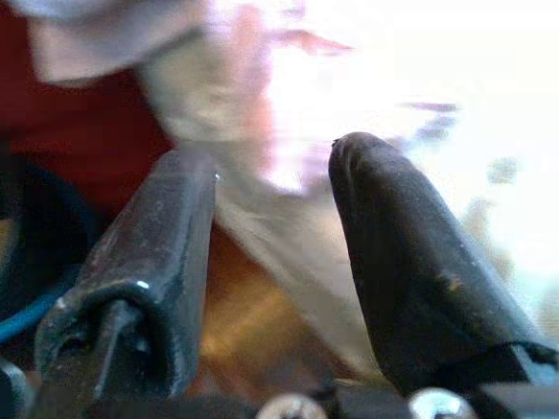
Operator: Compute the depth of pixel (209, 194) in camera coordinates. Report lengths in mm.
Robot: Estimated at 76 mm.
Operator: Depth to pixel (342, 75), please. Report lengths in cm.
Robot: Around 17.2 cm.
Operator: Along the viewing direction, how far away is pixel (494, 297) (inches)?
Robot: Approximately 2.2 in.
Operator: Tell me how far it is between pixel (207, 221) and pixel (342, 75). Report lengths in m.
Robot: ~0.125 m
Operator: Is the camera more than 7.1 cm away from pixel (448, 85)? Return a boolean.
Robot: True
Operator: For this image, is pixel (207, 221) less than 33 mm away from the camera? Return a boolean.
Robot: False
